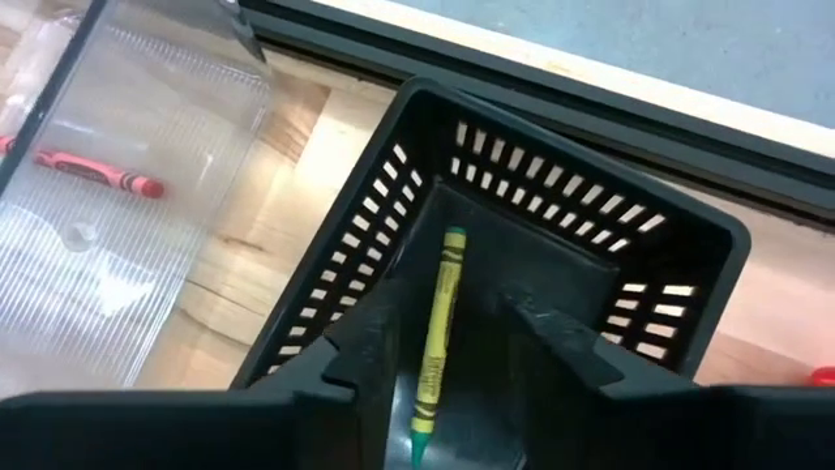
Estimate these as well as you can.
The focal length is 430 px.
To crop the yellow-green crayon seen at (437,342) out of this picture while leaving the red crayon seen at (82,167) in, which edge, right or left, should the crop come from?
right
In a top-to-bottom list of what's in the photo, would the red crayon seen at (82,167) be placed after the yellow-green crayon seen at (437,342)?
no
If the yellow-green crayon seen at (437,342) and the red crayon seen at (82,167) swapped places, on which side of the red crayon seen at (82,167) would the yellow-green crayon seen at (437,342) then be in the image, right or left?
left
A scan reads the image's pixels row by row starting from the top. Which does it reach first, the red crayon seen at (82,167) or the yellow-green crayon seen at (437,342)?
the red crayon
